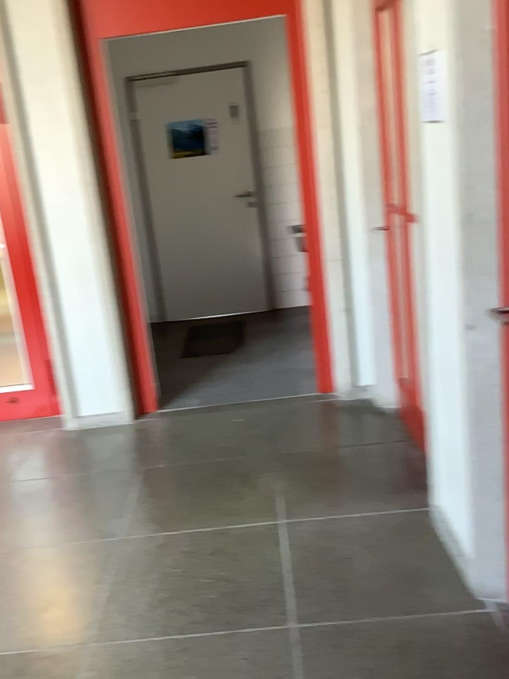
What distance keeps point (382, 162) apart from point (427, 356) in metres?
1.24

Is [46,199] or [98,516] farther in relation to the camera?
[46,199]

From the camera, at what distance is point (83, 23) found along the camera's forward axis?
4.07 meters

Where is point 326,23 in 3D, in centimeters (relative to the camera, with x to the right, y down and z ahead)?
(36, -159, 400)

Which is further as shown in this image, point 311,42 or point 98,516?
point 311,42

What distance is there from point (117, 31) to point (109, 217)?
3.19 feet

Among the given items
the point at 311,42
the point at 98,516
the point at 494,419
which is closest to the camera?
the point at 494,419

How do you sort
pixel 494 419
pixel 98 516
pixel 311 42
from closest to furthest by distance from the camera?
pixel 494 419 < pixel 98 516 < pixel 311 42

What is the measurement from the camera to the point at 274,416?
4382mm

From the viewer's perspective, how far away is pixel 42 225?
4.36 m

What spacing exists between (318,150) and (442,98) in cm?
183

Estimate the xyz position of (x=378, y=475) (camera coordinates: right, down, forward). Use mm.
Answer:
(552, 607, 3557)

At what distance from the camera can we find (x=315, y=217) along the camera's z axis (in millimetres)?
4322

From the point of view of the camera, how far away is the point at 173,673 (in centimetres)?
237

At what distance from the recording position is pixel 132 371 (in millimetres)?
4539

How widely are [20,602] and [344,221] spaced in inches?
101

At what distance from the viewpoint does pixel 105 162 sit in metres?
4.29

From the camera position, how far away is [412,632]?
246cm

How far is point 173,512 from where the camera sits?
11.1 feet

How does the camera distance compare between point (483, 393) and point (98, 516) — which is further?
point (98, 516)

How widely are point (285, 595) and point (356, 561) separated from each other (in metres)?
0.32

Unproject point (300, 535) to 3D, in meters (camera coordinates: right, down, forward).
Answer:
(0.18, 0.76, 3.10)

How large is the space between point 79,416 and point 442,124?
2854 mm
